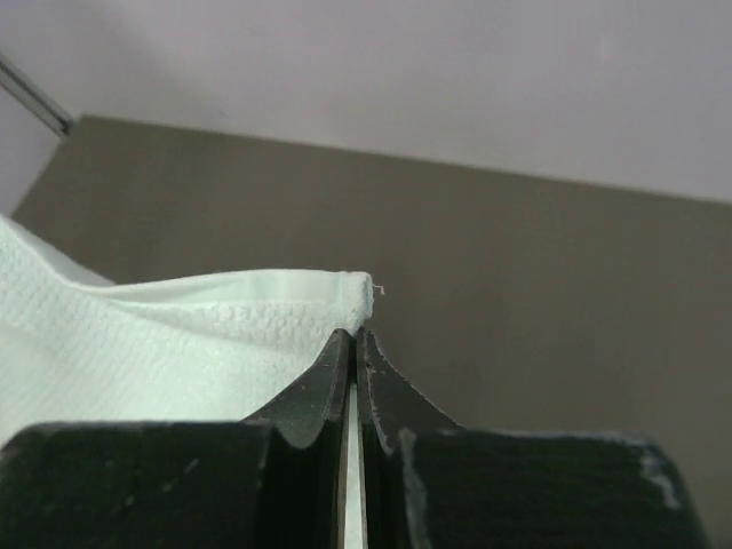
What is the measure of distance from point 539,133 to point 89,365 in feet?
1.429

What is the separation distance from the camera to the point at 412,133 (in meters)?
0.516

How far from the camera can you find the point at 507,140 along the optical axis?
47.6 cm

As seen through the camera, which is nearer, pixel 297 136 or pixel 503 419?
pixel 503 419

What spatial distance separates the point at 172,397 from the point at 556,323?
349 mm

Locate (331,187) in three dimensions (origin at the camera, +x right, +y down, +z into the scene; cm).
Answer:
(-4.2, -11.0, 53.8)

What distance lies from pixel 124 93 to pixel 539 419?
667 mm

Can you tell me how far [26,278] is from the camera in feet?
0.721

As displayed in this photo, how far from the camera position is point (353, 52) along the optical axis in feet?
1.421

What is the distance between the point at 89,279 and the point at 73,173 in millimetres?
517

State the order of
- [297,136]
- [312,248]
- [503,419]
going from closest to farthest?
1. [503,419]
2. [312,248]
3. [297,136]

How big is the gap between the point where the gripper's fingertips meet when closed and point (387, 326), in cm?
30.6

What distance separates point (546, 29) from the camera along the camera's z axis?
0.352m

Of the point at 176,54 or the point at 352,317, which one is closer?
the point at 352,317

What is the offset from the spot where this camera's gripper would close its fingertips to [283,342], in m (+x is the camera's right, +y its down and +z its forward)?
(-0.027, 0.004, 0.017)

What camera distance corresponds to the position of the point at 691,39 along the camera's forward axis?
325 millimetres

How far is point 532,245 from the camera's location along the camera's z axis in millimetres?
460

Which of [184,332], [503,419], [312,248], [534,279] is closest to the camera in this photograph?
[184,332]

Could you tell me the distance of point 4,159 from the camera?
0.678m

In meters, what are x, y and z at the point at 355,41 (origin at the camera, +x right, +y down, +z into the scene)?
(-0.010, -0.224, 0.421)

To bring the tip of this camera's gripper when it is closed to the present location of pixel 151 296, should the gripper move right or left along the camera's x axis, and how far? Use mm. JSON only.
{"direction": "left", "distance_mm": 91}

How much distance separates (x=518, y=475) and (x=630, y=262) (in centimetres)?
47.3

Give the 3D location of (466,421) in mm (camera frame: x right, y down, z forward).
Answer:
(90, 129, 402)

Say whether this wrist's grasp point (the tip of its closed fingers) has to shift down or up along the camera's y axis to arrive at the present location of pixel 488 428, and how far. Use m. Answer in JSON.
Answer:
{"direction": "down", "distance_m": 0.113}

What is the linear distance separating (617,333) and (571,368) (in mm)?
55

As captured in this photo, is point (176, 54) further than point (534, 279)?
Yes

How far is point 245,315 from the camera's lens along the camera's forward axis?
169 mm
